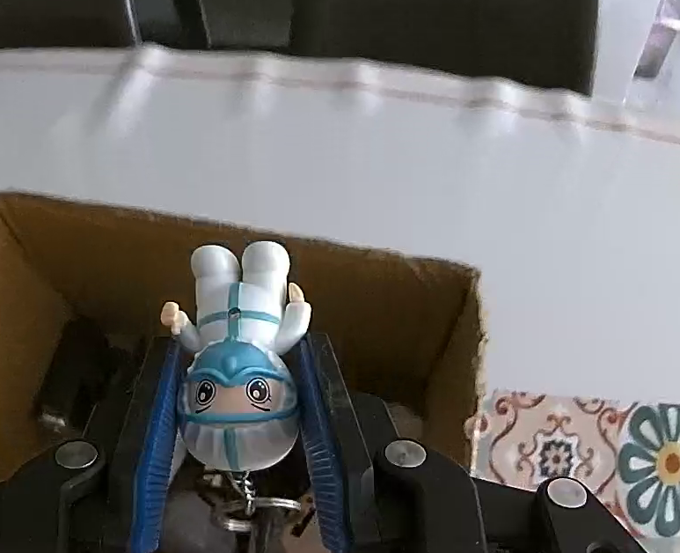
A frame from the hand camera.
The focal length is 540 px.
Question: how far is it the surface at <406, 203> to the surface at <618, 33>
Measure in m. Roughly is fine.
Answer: 1.24

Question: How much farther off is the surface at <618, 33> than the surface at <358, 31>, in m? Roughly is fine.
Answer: 0.61

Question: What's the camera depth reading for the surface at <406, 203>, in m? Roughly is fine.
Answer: 0.42

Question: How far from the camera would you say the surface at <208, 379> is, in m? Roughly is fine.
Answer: 0.11

